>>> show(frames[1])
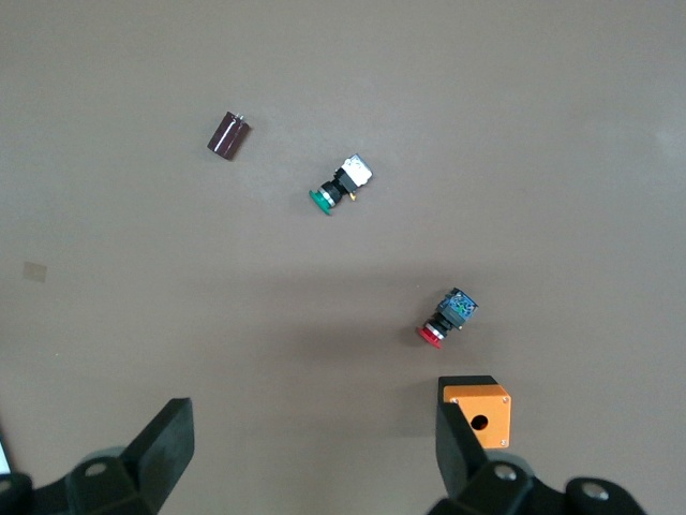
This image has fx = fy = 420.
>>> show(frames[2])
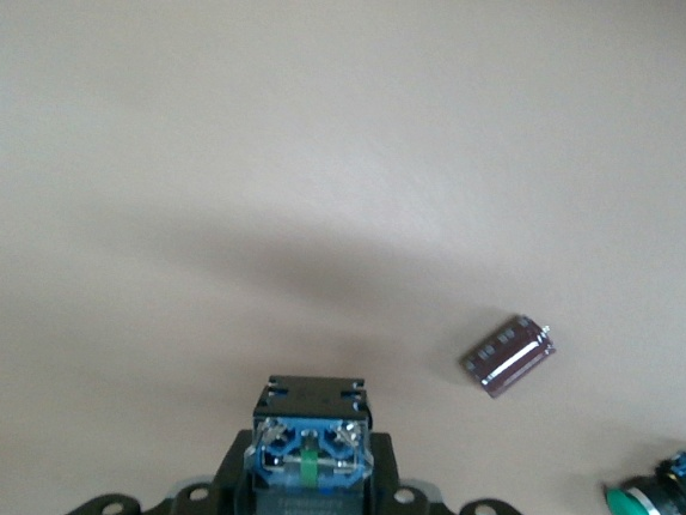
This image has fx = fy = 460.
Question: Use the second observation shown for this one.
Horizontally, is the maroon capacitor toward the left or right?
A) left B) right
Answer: B

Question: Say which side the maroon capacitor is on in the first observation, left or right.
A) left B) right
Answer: A

